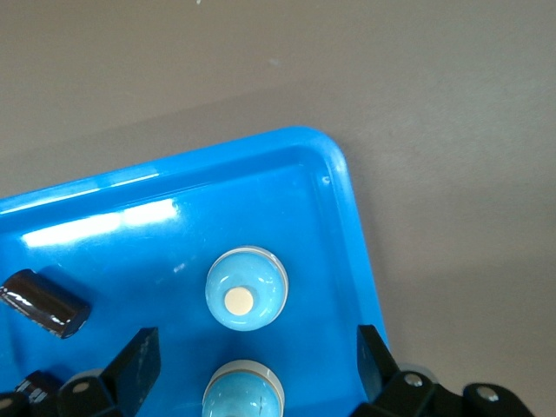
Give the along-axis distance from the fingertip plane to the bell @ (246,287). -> roughly 6.9 centimetres
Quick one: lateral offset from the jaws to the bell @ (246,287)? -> left by 1.2 centimetres
